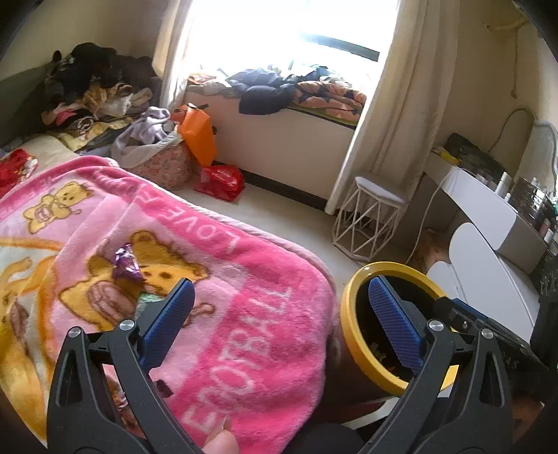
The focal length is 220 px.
Could you estimate how far the surface at <220, 364> is from the camera?
=> 191 millimeters
Could you estimate how far the surface at <429, 156> is from the camera?
=> 1066 millimeters
Could you estimate how far the surface at <419, 344> is from the camera?
=> 56 millimeters
